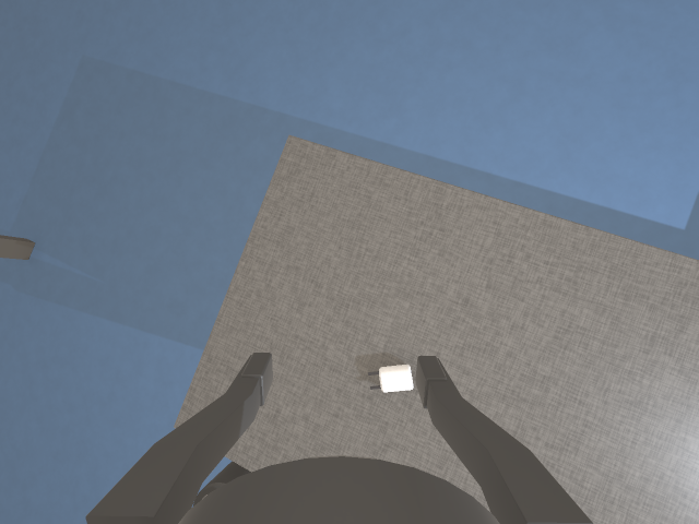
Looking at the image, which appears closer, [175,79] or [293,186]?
[293,186]

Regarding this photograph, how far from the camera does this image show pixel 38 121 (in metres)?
1.579

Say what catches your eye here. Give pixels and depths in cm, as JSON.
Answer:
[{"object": "charger", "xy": [393, 378], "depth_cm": 42.9}]

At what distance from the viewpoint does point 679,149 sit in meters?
1.040

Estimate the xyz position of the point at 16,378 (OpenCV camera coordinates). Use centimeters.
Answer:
(-151.7, 53.1, 146.1)

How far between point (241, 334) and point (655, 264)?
0.572 m

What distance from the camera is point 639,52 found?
42.90 inches

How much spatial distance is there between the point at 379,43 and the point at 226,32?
2.276 ft

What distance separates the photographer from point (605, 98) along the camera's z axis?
43.18 inches

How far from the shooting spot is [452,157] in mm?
1177

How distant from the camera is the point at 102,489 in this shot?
132.7cm

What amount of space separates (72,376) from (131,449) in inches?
16.78

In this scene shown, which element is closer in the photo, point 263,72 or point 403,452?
point 403,452

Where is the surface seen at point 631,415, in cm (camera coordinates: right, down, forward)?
(34.6, 18.8, 39.3)

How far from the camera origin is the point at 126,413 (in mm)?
1338

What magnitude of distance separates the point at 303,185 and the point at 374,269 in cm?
17.4

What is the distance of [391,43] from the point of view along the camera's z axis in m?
1.264

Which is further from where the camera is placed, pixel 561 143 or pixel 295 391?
pixel 561 143
